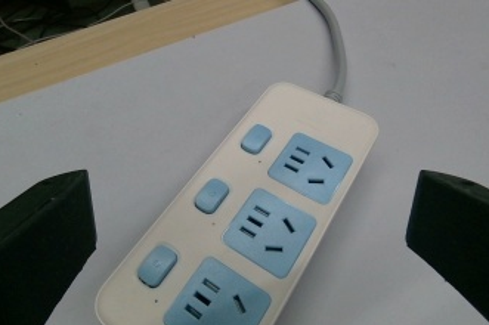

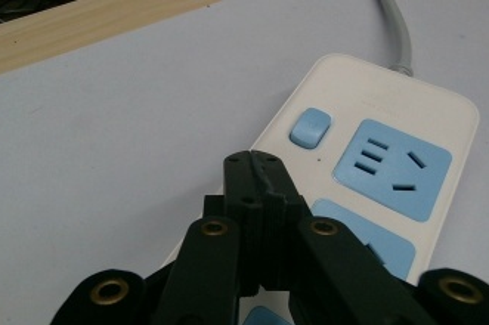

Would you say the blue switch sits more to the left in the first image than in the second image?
yes
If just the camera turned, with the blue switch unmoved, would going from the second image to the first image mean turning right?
yes
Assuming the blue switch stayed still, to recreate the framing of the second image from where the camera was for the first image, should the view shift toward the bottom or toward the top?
toward the bottom
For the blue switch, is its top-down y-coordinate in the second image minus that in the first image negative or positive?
negative
